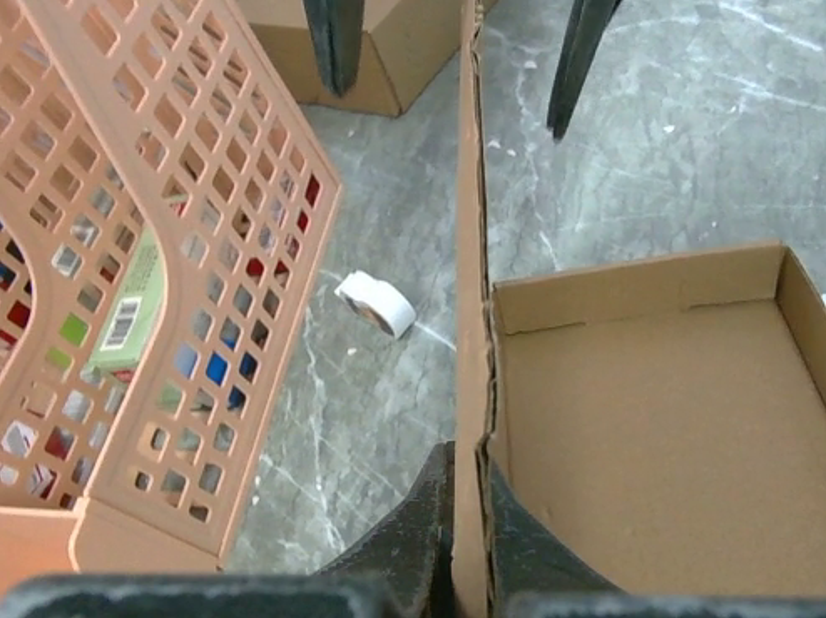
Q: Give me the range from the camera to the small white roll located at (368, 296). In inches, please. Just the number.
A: 13.3
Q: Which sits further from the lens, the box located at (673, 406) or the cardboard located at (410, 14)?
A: cardboard
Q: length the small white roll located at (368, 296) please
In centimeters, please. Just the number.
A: 4.5
